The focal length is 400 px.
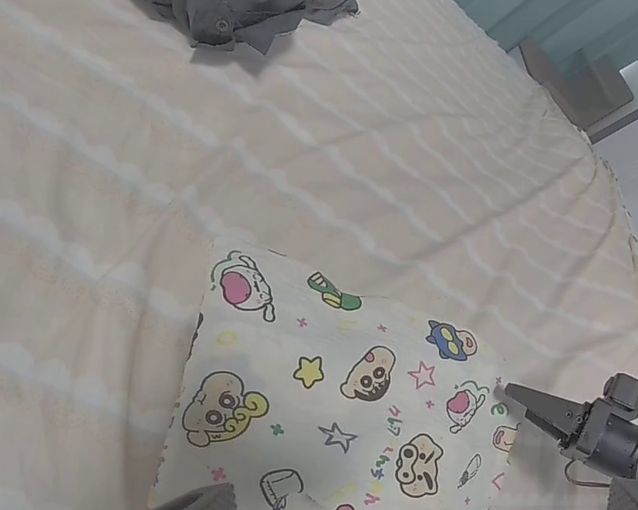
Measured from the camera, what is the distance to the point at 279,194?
1.247ft

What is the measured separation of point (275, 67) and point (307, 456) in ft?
1.35

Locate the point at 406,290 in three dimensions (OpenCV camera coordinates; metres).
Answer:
(0.091, 0.037, 0.414)

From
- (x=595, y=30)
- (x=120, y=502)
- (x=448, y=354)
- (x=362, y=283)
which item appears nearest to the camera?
(x=120, y=502)

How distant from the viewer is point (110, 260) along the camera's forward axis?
10.81 inches

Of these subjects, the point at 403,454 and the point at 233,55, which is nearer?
the point at 403,454

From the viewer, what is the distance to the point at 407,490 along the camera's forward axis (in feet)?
0.85

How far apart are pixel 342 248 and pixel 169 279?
0.17m

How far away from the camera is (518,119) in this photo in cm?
86.6

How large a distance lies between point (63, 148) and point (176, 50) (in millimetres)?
165

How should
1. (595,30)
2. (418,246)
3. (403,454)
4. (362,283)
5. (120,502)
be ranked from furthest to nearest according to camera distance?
(595,30)
(418,246)
(362,283)
(403,454)
(120,502)

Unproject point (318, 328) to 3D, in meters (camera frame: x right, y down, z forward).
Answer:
(-0.001, 0.052, 0.284)

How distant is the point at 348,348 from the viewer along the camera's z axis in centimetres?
28.8

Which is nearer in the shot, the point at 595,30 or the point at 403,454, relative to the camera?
the point at 403,454

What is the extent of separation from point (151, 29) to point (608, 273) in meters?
0.78

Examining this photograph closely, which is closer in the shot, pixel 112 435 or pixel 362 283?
pixel 112 435

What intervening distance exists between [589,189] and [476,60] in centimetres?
42.9

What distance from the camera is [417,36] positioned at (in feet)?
2.44

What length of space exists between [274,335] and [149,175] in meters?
0.17

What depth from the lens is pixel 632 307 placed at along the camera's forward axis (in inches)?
22.85

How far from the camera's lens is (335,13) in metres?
0.56

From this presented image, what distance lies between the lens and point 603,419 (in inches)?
10.44

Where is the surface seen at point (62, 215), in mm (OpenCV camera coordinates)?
(-182, -30, 271)
